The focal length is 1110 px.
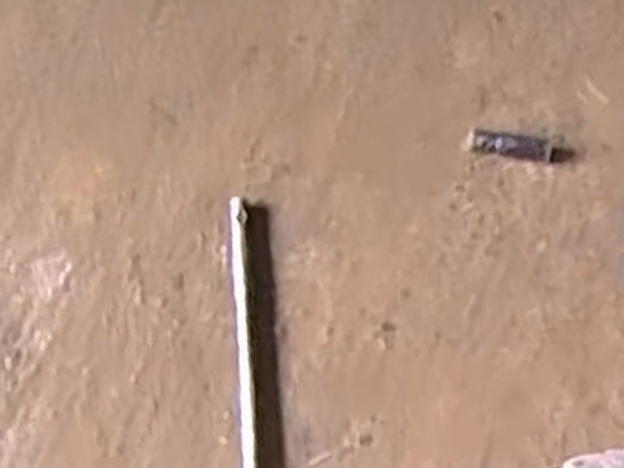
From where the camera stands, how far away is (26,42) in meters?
1.115

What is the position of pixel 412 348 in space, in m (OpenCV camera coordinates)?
(0.090, 0.103, 1.000)

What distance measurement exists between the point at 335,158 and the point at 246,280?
0.522ft

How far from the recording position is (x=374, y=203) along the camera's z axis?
106.9 cm

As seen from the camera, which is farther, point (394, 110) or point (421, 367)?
point (394, 110)

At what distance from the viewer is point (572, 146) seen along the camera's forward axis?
1099mm

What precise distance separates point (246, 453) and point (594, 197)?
0.419 m

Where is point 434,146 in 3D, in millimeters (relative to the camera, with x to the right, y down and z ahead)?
(122, -87, 1095)

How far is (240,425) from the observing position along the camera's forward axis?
95.9cm

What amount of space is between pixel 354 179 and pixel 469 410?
0.817ft

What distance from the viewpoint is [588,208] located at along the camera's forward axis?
106.9 cm

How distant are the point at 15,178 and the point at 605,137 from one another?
1.901ft

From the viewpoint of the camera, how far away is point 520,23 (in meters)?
1.168

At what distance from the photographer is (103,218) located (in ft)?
3.402

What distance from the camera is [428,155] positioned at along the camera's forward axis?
42.88 inches

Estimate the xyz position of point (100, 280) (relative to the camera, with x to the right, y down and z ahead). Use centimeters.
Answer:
(-19.3, 4.2, 100.6)

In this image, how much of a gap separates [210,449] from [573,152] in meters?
0.459

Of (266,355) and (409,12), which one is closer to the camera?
(266,355)

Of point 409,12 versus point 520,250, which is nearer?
point 520,250

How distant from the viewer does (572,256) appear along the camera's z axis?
3.436 feet

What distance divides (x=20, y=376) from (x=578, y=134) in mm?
583
